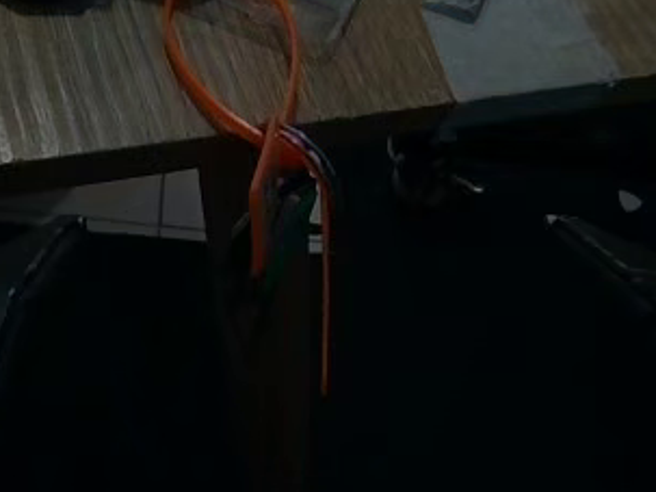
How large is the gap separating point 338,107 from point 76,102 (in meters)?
0.05

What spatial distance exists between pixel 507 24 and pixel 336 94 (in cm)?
4.5

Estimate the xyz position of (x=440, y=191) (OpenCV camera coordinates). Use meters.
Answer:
(0.123, -0.061, 0.975)

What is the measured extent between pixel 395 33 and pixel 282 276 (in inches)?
2.33

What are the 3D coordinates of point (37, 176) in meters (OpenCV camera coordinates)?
(-0.047, -0.011, 0.136)

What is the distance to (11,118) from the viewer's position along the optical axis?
136 mm

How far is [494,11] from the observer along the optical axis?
180 mm

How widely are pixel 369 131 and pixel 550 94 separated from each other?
0.04m

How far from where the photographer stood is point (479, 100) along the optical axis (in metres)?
0.17

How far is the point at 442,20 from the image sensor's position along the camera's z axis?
0.17m

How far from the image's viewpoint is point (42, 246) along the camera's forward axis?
9.9cm

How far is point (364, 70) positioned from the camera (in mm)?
162

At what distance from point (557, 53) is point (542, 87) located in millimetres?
12

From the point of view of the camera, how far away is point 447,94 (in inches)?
6.44

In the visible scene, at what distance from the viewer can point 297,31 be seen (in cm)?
16.0

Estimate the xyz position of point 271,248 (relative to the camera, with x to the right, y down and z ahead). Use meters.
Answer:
(-0.009, 0.000, 0.136)

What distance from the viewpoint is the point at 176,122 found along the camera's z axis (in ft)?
0.47
